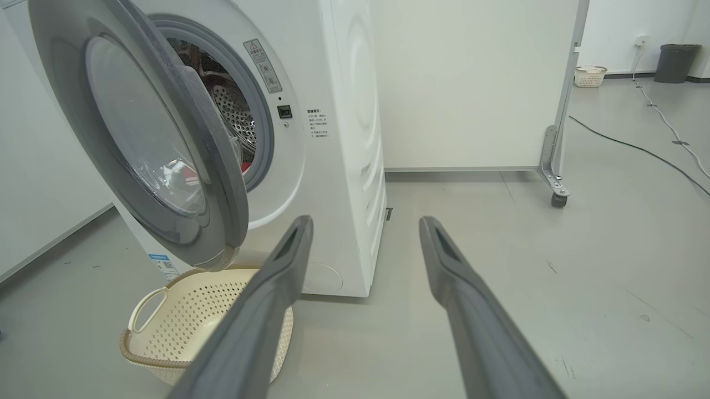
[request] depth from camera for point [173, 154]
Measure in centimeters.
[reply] 58.1 centimeters.
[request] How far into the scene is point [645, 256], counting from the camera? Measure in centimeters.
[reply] 69.7 centimeters.
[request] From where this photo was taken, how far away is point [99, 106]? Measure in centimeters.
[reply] 50.2 centimeters.
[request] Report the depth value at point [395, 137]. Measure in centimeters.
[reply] 103.8 centimeters.
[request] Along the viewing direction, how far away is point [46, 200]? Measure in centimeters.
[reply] 96.1 centimeters.
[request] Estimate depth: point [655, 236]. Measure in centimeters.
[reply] 75.0 centimeters.
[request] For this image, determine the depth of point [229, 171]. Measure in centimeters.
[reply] 30.8 centimeters.
